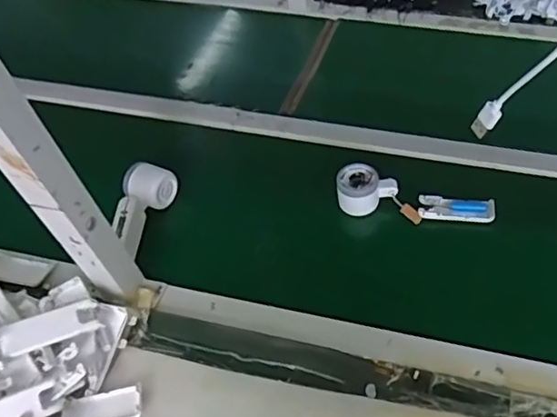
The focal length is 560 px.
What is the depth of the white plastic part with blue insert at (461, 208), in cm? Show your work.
Edge pixels: (418, 208), (495, 214)
True size: about 11.0 cm
Size in pixels = sqrt((495 - 418)^2 + (214 - 208)^2) = 77 px
Distance = focal length * true size / size in pixels = 560 * 11.0 / 77 = 80.0 cm
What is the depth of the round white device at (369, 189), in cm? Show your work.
Edge pixels: (336, 190), (398, 190)
True size: about 8.9 cm
Size in pixels = 398 - 336 = 62 px
Distance = focal length * true size / size in pixels = 560 * 8.9 / 62 = 80.4 cm
